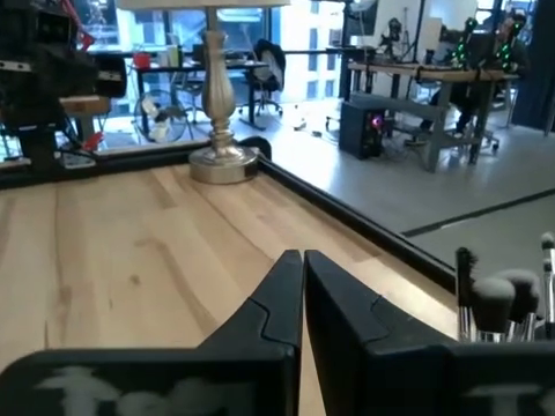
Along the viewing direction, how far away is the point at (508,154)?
372 centimetres.
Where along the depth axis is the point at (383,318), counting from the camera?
7 centimetres.
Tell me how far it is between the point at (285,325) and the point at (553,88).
511 centimetres.
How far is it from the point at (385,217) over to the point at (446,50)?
185 centimetres.
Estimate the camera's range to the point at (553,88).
402 centimetres.
